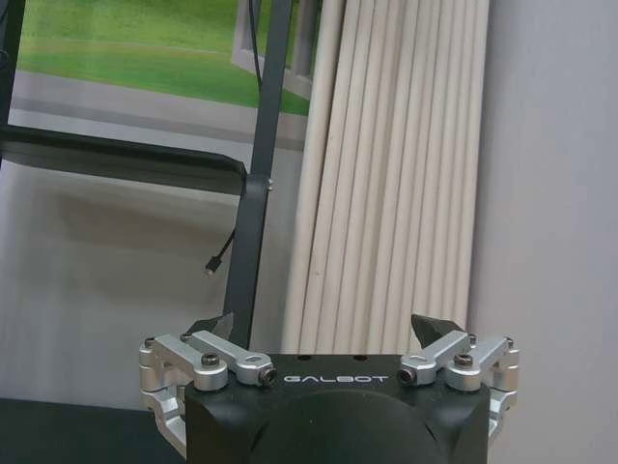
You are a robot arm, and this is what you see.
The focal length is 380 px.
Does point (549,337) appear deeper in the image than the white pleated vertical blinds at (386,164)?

no

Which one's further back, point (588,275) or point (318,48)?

Point (318,48), I'd say.

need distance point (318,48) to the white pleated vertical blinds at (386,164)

About 11.1 inches apart.

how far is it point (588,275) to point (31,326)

Approximately 41.1 inches.

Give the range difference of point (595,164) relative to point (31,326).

-10.4 inches, approximately.

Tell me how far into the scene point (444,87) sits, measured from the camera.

About 30.9 inches.

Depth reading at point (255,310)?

Looks like 34.1 inches.

